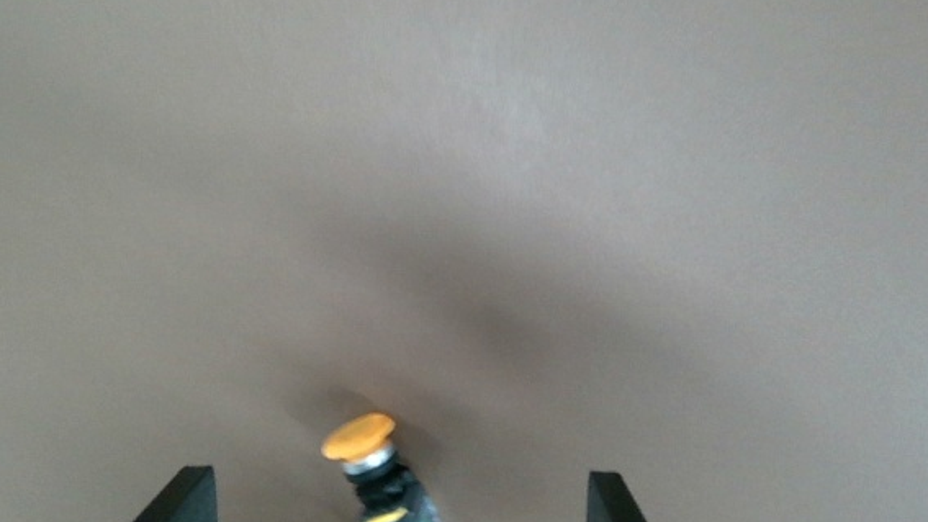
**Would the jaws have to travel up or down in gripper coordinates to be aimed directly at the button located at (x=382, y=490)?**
Down.

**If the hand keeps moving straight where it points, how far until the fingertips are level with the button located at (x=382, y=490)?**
14.7 centimetres.

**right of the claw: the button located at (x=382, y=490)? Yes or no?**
No.

